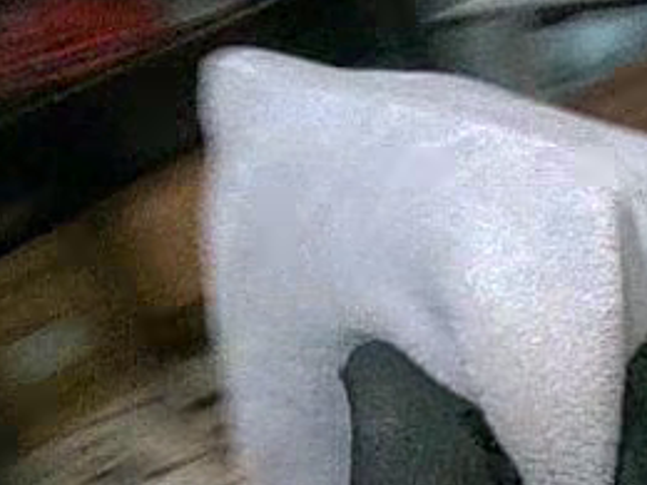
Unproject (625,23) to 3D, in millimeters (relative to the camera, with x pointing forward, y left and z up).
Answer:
(968, -295, 212)

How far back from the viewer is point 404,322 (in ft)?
0.289

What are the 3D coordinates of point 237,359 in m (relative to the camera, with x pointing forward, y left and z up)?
(0.127, 0.010, -0.015)

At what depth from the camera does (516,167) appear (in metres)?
0.083

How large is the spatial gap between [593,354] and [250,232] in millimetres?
60

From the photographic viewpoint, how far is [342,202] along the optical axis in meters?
0.107

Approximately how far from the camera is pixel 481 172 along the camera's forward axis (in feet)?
0.282

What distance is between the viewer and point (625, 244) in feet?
0.242

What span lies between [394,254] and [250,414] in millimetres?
42

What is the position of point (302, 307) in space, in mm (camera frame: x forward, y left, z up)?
(112, 2, -7)

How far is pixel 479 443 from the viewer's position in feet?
0.226

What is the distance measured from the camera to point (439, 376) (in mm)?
79

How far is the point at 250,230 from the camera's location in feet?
0.401

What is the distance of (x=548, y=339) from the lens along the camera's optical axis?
0.071 meters
